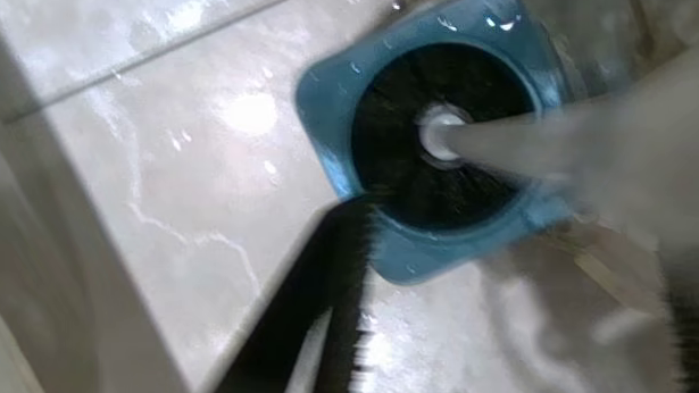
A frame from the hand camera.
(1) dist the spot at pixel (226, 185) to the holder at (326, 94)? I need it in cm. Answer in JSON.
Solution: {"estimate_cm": 19.2}
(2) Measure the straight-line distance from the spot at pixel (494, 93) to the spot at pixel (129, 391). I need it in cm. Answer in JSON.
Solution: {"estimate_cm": 32.5}
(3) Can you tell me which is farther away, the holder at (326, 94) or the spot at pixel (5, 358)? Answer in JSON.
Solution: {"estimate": "spot at pixel (5, 358)"}
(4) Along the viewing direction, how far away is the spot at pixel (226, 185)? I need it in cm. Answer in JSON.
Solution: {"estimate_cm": 48.0}
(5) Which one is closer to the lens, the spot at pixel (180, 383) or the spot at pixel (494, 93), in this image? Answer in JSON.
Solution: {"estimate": "spot at pixel (494, 93)"}
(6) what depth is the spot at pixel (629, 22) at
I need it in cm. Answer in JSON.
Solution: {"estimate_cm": 44.8}
